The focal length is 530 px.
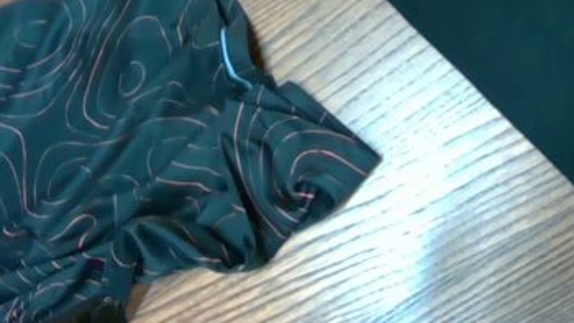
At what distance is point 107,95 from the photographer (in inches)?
15.65

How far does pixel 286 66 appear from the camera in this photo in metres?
0.353

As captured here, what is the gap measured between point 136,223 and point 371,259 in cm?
15.5

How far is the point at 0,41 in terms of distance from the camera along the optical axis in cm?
42.4

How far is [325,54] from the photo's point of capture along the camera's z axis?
1.128 feet

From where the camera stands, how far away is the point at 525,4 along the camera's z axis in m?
0.293

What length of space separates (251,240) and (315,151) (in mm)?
69

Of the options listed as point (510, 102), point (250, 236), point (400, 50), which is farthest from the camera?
point (250, 236)

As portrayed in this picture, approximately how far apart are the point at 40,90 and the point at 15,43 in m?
0.041

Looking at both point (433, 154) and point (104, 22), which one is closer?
point (433, 154)

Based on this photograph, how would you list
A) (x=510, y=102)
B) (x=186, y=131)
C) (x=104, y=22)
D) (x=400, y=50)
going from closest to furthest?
(x=510, y=102)
(x=400, y=50)
(x=186, y=131)
(x=104, y=22)

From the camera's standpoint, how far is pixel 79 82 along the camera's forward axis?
1.332 ft

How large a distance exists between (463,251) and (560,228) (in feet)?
0.187

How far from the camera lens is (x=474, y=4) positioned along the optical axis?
306 mm

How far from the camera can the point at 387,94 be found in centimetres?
32.7

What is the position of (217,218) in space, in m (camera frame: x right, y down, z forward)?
(-0.043, 0.037, 0.359)

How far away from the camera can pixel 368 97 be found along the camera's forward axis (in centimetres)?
33.2

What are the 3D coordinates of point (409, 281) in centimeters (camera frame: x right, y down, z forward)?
(7.4, 7.2, 31.5)

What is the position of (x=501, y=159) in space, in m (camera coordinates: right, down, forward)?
(0.127, -0.001, 0.300)

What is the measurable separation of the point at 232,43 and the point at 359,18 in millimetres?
88

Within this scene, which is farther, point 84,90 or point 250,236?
point 84,90

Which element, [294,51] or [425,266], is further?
[294,51]

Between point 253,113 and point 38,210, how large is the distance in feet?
0.568
